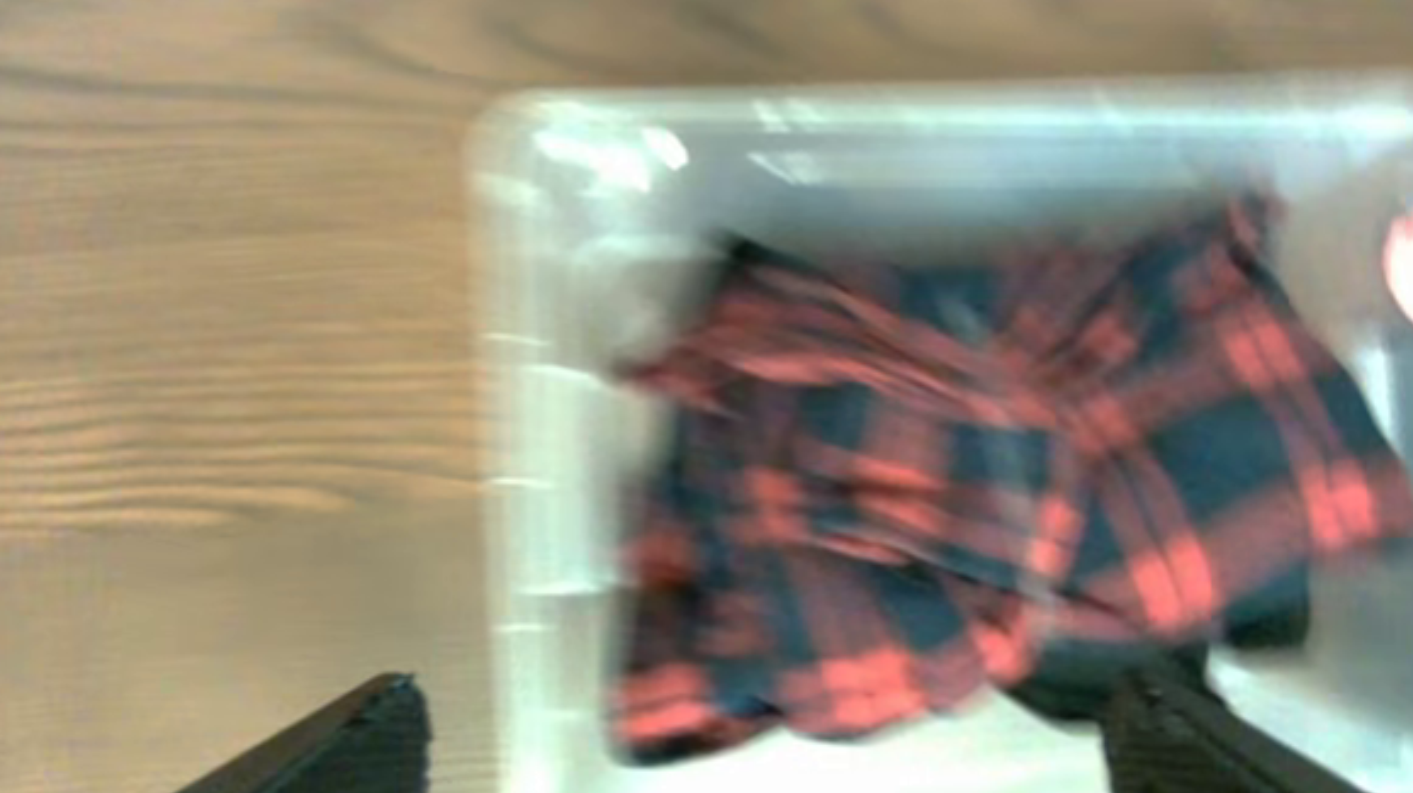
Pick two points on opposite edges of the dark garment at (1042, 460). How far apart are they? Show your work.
True size ≈ 30.7 cm
Edge pixels: (648, 509), (1369, 420)
Size in pixels = √((1369 - 648)² + (509 - 420)²) = 726 px
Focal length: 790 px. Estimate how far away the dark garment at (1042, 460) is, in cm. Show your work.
Depth = focal length × true size / size in pixels = 790 × 30.7 / 726 = 33.4 cm
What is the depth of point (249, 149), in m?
0.404
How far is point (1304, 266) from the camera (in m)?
0.376
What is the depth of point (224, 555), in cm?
39.2
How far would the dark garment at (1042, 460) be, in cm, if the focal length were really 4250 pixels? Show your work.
Depth = focal length × true size / size in pixels = 4250 × 30.7 / 726 = 179.7 cm
